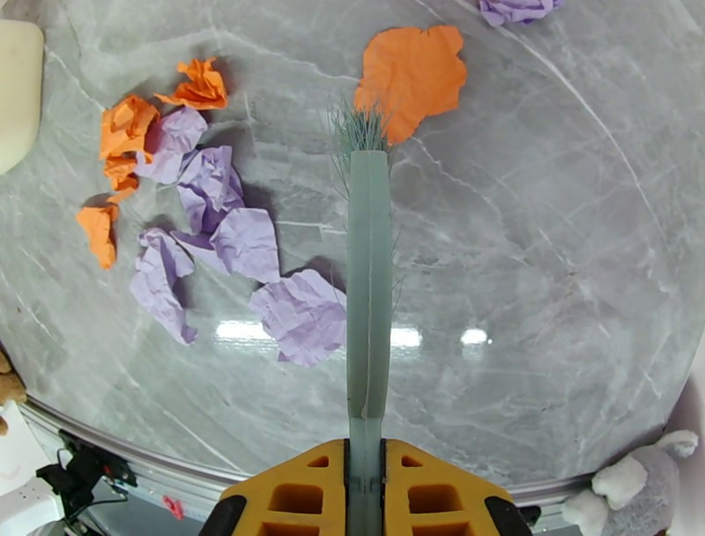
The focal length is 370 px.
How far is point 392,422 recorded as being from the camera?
0.318m

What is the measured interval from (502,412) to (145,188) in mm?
372

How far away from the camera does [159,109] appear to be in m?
0.245

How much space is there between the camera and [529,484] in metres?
0.336

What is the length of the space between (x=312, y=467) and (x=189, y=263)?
0.258 metres

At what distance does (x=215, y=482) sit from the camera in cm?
40.2

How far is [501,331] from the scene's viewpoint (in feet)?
0.904

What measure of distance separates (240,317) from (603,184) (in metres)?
0.309

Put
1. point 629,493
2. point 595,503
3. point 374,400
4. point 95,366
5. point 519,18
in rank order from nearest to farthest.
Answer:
point 374,400, point 519,18, point 629,493, point 595,503, point 95,366

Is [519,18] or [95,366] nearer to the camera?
[519,18]

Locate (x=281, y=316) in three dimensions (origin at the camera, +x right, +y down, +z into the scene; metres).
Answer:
(-0.065, 0.037, 0.293)

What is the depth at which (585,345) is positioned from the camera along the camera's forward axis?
0.271m

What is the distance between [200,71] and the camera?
22.6cm

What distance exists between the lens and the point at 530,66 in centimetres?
20.7

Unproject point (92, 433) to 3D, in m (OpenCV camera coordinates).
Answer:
(-0.439, 0.265, 0.426)

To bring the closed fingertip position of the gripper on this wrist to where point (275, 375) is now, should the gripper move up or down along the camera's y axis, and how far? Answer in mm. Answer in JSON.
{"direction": "down", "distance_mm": 45}

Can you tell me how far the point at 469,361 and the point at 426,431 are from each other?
85 mm

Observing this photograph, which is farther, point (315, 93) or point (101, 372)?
point (101, 372)

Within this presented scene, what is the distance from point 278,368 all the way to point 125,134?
0.232 metres

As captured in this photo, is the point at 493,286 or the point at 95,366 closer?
the point at 493,286

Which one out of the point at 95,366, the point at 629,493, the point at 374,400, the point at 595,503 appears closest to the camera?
the point at 374,400

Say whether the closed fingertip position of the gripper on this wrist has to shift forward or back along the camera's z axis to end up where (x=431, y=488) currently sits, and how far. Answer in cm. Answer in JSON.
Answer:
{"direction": "back", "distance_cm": 2.0}

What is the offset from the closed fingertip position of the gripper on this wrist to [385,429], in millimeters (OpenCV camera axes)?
(19, 99, 232)

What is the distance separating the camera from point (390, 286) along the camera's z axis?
0.258 feet

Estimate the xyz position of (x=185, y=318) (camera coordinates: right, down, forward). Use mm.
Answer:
(-157, 43, 301)

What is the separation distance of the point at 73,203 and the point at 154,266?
14.1 cm

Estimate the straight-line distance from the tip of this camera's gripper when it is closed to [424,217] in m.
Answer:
0.189
